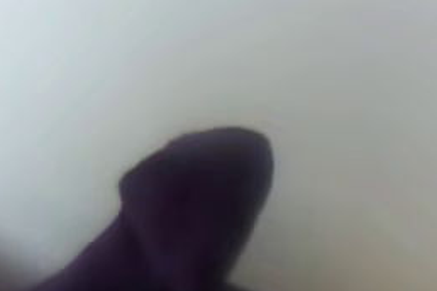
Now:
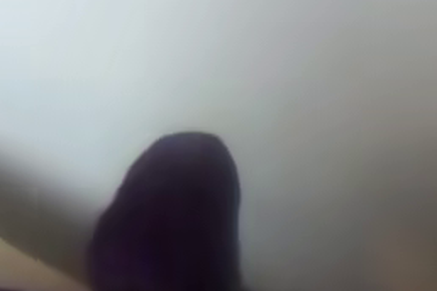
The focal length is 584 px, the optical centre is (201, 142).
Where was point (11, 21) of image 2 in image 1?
out of view
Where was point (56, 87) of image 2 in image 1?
out of view
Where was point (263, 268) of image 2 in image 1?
hidden
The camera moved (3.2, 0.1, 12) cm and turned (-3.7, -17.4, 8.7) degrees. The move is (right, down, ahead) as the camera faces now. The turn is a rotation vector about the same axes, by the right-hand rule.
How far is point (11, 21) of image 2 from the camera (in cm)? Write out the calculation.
In image 1: out of view, so can't triangulate
Estimated depth ≈ 72.1 cm
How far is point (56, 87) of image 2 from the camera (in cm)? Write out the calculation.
In image 1: out of view, so can't triangulate
Estimated depth ≈ 73.2 cm
